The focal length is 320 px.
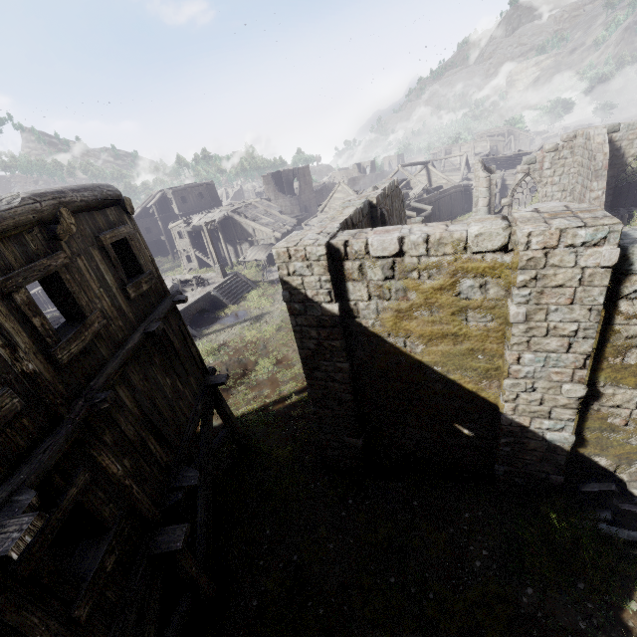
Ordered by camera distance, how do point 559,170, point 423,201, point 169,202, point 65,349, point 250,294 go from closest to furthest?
point 65,349, point 559,170, point 250,294, point 423,201, point 169,202

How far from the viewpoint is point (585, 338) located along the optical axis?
5.57 metres

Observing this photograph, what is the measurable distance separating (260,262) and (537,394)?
3187 cm

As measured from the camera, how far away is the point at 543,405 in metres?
6.48

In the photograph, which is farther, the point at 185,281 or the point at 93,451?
the point at 185,281

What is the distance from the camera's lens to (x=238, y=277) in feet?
92.1

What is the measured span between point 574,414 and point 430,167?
39.0 metres

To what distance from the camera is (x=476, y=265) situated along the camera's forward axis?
19.3 feet

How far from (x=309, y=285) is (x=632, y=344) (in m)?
6.08

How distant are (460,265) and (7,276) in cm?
707

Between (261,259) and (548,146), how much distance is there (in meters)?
24.2

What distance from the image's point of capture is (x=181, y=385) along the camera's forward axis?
27.2ft

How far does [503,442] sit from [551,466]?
1.13 metres

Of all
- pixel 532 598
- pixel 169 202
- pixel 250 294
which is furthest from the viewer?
pixel 169 202

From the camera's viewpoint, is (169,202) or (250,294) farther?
(169,202)

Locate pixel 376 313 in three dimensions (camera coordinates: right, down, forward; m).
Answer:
(1.31, -0.12, 7.18)

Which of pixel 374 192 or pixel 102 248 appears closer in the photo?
pixel 102 248

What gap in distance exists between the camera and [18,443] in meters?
4.03

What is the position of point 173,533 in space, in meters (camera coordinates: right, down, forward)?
(-2.64, 3.92, 5.80)

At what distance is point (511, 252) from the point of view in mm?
5609

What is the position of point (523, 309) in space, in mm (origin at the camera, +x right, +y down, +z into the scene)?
(3630, -168, 5652)

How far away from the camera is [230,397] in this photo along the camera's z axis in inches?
630

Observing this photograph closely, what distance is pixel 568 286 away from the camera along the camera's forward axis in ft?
17.3
